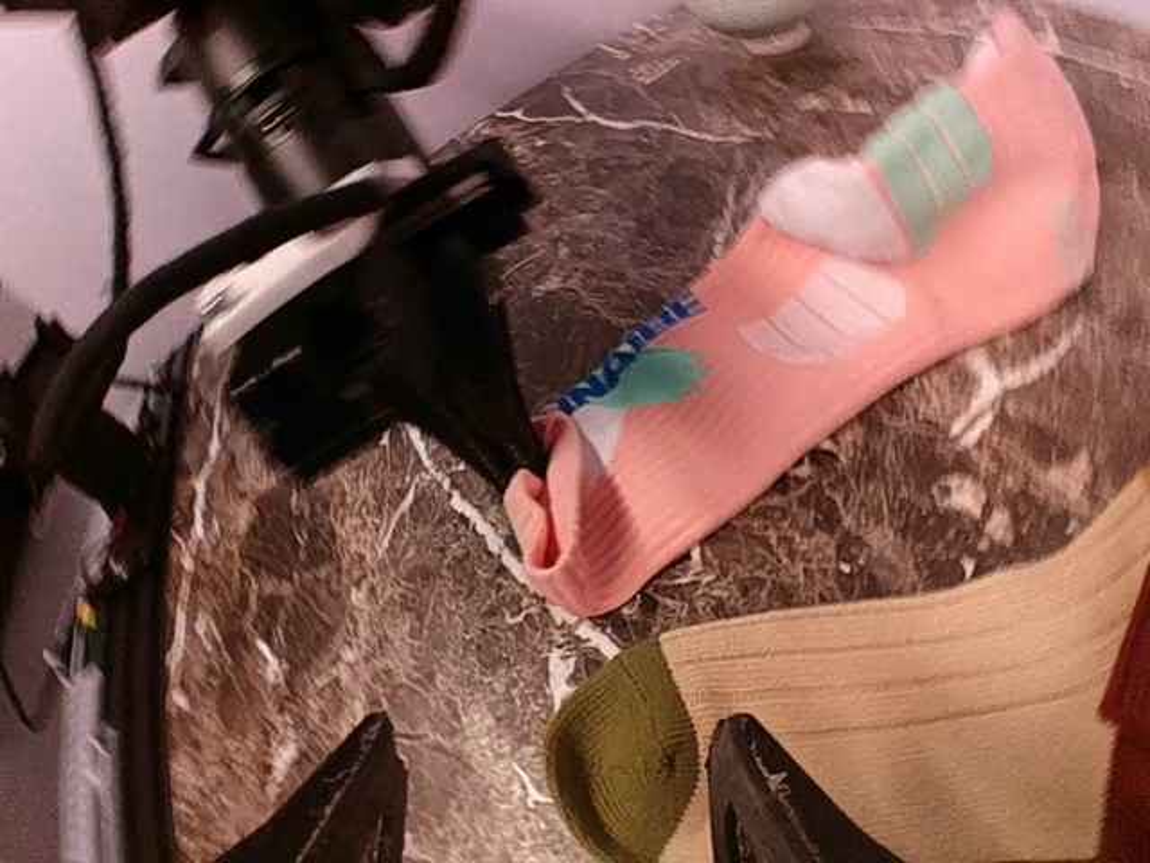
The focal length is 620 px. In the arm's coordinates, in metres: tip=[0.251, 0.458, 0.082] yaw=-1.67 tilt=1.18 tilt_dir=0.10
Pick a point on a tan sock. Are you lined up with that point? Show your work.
Tan sock: pixel (940, 711)
Where the gripper would land if lowered straight down: (664, 780)
Offset right in the picture ≈ 0.071 m
Offset up in the picture ≈ 0.004 m
Picture right, in the arm's axes = (cos(yaw), sin(yaw)) = (cos(-1.67), sin(-1.67)) = (-0.099, -0.995)
Picture up, in the arm's axes = (-sin(yaw), cos(yaw)) = (0.995, -0.099)
Move = offset right · picture right + offset up · picture up = 0.071 · (-0.099, -0.995) + 0.004 · (0.995, -0.099) = (-0.003, -0.071) m
New position = tip + move = (0.251, 0.458) + (-0.003, -0.071) = (0.248, 0.387) m
Length of the move = √((-0.003)² + (-0.071)²) = 0.071 m
Lined up (within 0.02 m)? 0.071 ≥ 0.02, so no
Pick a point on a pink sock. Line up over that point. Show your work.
Pink sock: pixel (967, 202)
Where the gripper would land if lowered straight down: (664, 780)
Offset right in the picture ≈ 0.135 m
Offset up in the picture ≈ 0.146 m
Picture right, in the arm's axes = (cos(yaw), sin(yaw)) = (cos(-1.67), sin(-1.67)) = (-0.099, -0.995)
Picture up, in the arm's axes = (-sin(yaw), cos(yaw)) = (0.995, -0.099)
Move = offset right · picture right + offset up · picture up = 0.135 · (-0.099, -0.995) + 0.146 · (0.995, -0.099) = (0.132, -0.149) m
New position = tip + move = (0.251, 0.458) + (0.132, -0.149) = (0.383, 0.309) m
Length of the move = √(0.132² + (-0.149)²) = 0.199 m
Already lined up (within 0.02 m)? 0.199 ≥ 0.02, so no
